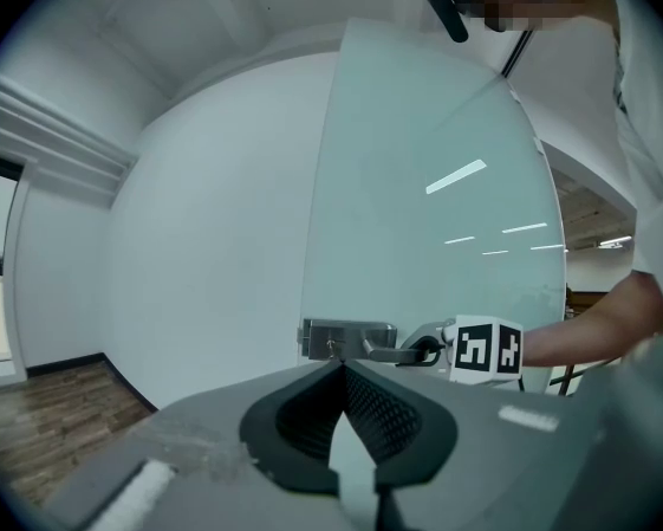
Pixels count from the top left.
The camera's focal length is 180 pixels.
Query: depth from camera for point (x=169, y=243)
(in metres) Answer in a sentence.
Result: Point (x=169, y=243) appears at a camera distance of 0.56 m.
Query: What's the 3D distance point (x=169, y=243) to point (x=238, y=202), in metres? Answer in a sentence.
Result: Between point (x=169, y=243) and point (x=238, y=202), the distance is 0.33 m.
Query: How do point (x=233, y=392) and point (x=225, y=213) compare, which is closer to the camera? Answer in a sentence.
Result: Between point (x=233, y=392) and point (x=225, y=213), the one more in the foreground is point (x=233, y=392).
Query: checking depth order, point (x=270, y=386) or point (x=202, y=331) nearer the camera? Answer in a sentence.
Result: In this photo, of point (x=270, y=386) and point (x=202, y=331), the one closer to the camera is point (x=270, y=386).
Query: For this image, determine the depth of point (x=293, y=401). (in metres) Answer in a sentence.
Result: The picture puts point (x=293, y=401) at a depth of 0.06 m.
Query: Next, the distance between point (x=225, y=213) and point (x=233, y=392). (in metres) Answer in a sentence.
Result: The Euclidean distance from point (x=225, y=213) to point (x=233, y=392) measures 0.66 m.
